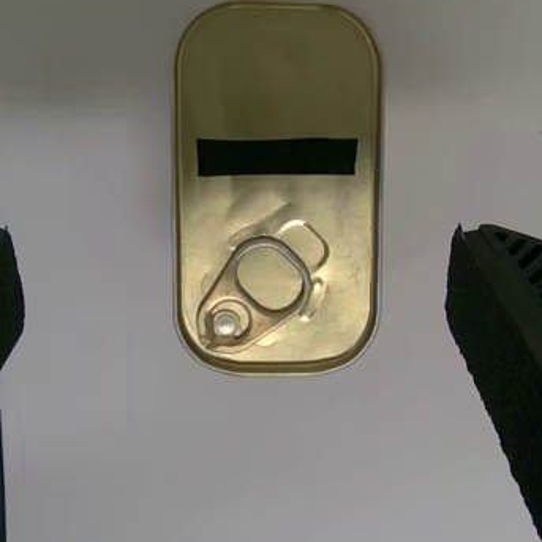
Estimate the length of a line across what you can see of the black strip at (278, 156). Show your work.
Physical span ≈ 4.3 cm
Edge pixels: (198, 157), (356, 156)
Span in pixels = √((356 − 198)² + (157 − 156)²) = 158 px
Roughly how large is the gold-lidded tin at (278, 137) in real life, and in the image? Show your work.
Physical span ≈ 10.1 cm
Edge pixels: (278, 2), (278, 373)
Span in pixels = 373 − 2 = 371 px
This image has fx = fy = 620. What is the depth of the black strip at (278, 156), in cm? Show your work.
Distance from the camera = focal length × physical span / span in pixels = 620 × 4.3 / 158 = 16.9 cm
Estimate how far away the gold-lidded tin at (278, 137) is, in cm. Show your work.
Distance from the camera = focal length × physical span / span in pixels = 620 × 10.1 / 371 = 16.9 cm
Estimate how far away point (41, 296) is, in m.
0.213
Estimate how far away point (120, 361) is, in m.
0.217
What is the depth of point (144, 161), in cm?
21.2
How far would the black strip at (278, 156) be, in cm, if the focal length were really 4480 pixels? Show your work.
Distance from the camera = focal length × physical span / span in pixels = 4480 × 4.3 / 158 = 121.9 cm
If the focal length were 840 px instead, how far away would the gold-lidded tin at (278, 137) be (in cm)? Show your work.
Distance from the camera = focal length × physical span / span in pixels = 840 × 10.1 / 371 = 22.9 cm
